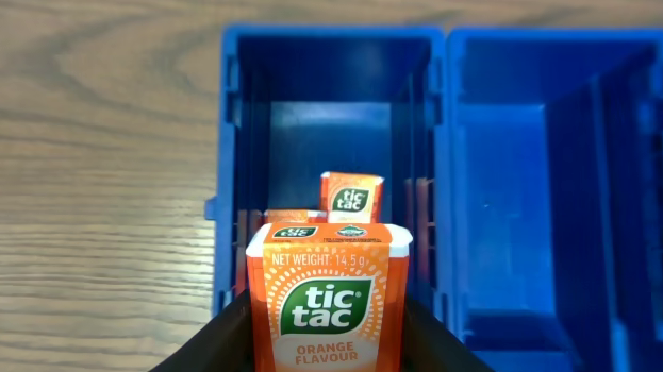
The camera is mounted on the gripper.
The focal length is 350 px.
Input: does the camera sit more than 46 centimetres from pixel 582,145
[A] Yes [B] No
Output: [B]
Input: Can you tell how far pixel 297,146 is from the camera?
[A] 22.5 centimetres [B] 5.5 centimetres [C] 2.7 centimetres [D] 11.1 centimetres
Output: [A]
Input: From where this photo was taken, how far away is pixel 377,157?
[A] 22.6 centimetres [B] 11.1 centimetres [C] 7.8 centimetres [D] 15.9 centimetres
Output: [A]
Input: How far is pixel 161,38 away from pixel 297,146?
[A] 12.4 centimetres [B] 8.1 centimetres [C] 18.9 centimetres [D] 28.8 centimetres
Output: [A]
